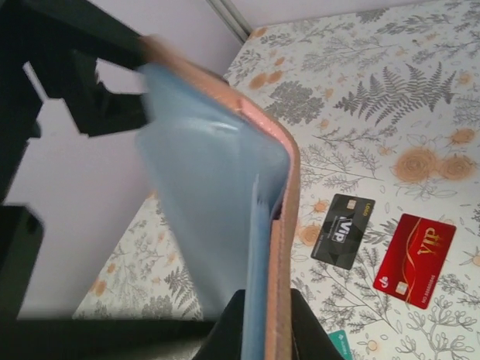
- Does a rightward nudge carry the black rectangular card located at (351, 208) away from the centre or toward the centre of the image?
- away from the centre
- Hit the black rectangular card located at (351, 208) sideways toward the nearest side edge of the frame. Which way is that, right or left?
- right
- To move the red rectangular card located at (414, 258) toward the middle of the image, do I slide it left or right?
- left
